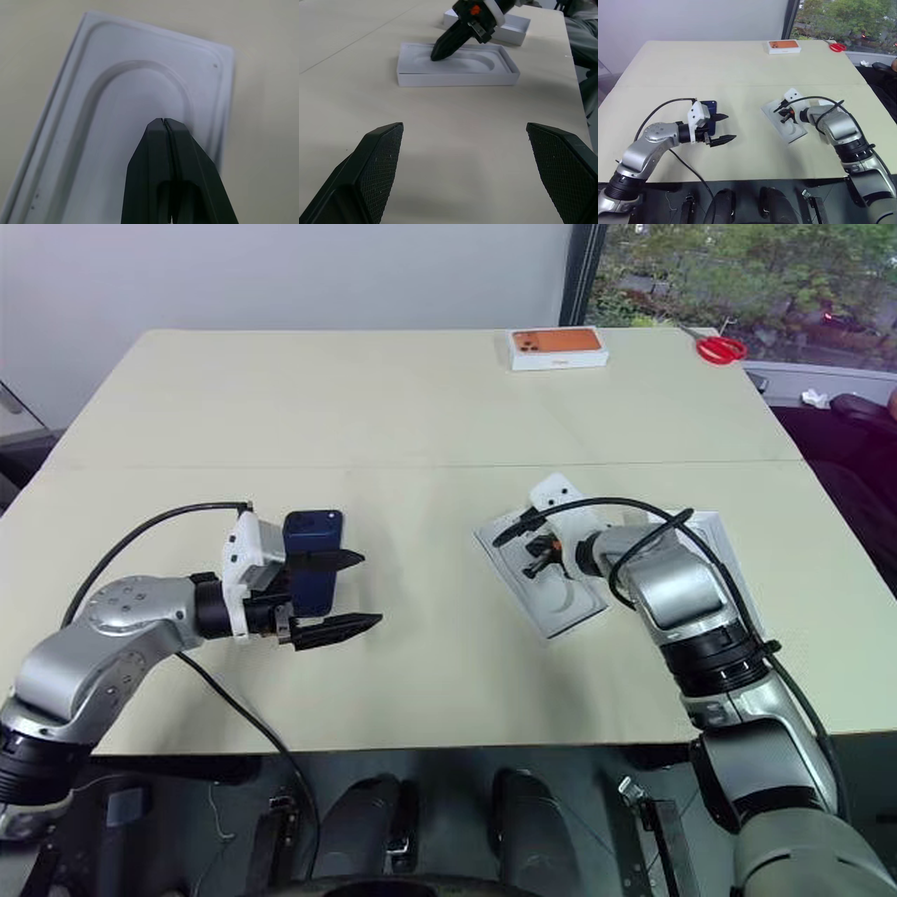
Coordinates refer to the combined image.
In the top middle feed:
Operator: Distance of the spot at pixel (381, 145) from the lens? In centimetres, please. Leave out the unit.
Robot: 7.3
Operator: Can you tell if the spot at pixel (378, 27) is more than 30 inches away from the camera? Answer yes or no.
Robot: no
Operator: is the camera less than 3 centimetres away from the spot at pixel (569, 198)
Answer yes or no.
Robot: no
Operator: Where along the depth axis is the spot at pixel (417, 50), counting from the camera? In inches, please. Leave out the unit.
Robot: 11.9
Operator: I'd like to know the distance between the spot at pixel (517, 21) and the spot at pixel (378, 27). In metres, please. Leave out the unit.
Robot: 0.309
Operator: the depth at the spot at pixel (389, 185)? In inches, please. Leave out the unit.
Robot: 3.1
